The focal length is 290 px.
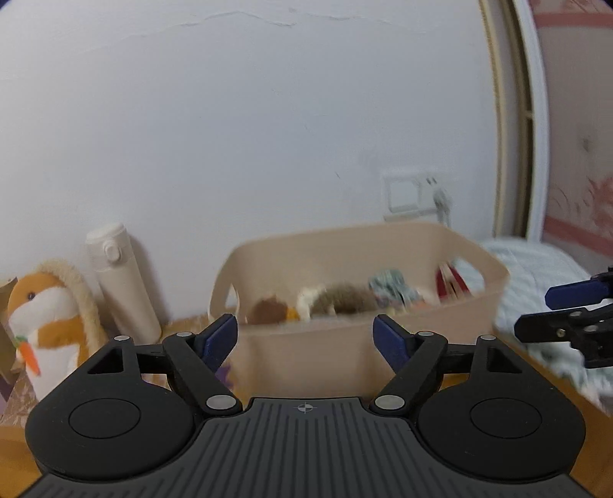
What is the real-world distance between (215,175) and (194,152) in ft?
0.151

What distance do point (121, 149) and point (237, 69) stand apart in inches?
7.87

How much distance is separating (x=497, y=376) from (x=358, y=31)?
0.520m

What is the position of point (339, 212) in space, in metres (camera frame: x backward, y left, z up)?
(-0.483, -0.059, 0.067)

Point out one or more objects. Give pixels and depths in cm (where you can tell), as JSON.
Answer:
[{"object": "beige bin", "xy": [356, 344], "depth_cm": 22.1}, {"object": "orange-and-white plush", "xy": [46, 306]}]

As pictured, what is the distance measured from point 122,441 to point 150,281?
0.413 metres

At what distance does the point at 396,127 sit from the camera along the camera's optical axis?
0.467m

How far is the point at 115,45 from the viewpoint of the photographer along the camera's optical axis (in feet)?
0.843

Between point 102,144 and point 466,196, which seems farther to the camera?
point 466,196

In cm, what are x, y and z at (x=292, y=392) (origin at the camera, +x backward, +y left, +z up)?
(-24.9, 1.2, -13.3)

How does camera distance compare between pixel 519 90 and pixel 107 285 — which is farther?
pixel 519 90

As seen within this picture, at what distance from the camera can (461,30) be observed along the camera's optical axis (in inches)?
17.19

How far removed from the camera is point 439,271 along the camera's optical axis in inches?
14.58

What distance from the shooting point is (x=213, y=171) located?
38.5 centimetres

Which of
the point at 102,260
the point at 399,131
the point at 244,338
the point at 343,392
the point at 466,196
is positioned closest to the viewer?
the point at 244,338

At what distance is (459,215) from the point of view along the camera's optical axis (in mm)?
604

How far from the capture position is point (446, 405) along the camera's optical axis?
0.182 ft

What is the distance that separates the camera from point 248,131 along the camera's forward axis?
38.3 cm
